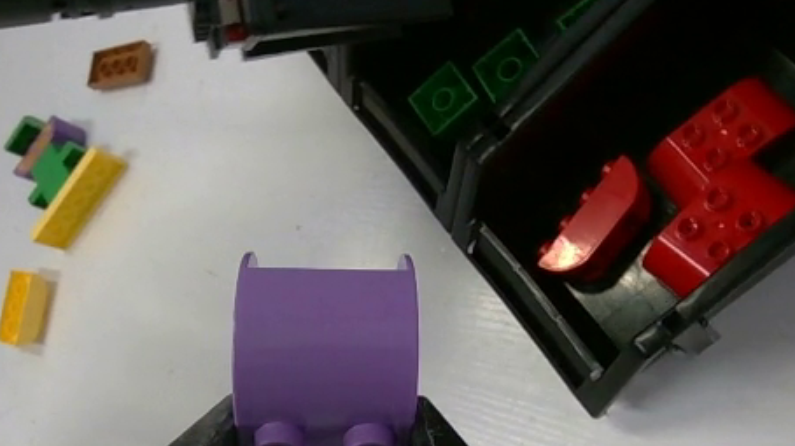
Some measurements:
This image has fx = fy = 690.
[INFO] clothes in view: no
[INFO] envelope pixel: not in this picture
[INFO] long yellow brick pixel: 79,196
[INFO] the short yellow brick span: 6.1 centimetres
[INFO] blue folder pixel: not in view
